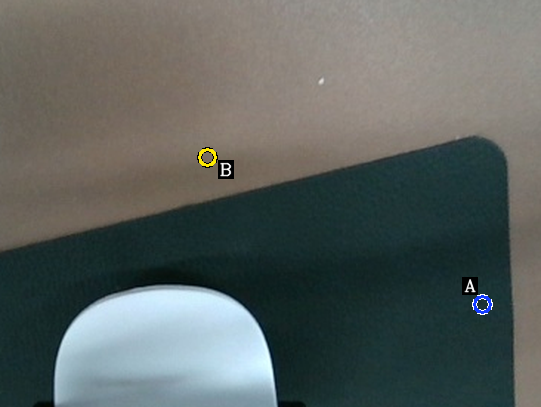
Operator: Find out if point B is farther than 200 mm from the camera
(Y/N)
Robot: N
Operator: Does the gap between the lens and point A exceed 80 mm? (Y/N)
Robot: Y
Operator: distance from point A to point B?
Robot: 99 mm
